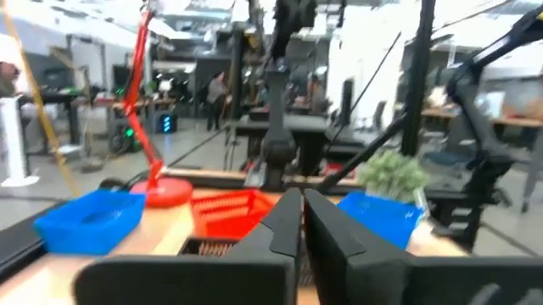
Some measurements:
<question>Please tell me how far I should go up or down in the gripper frame to center on the blue basket near x=86, y=227. Roughly is fine.</question>
<answer>19 cm down.</answer>
<question>Before grasping the red basket near x=215, y=224, what lateral and vertical alignment move is needed? Roughly is fine.</question>
<answer>It needs 11 cm left and 22 cm down.</answer>
<question>Does the black basket near x=204, y=246 appear on the left or right relative to the tool tip?</question>
<answer>Left, that's it.</answer>
<question>Need to know: does aligning with the blue basket near x=86, y=227 require a leftward move of the jaws? True or false?</question>
<answer>true</answer>
<question>What is the remaining forward travel for the fingers to reach the black basket near x=204, y=246? Roughly is fine.</question>
<answer>Approximately 23 cm.</answer>
<question>Quick one: in the hand's frame, is the black basket near x=204, y=246 up or down from the tool line, and how far? Roughly is fine.</question>
<answer>Just 21 cm down.</answer>
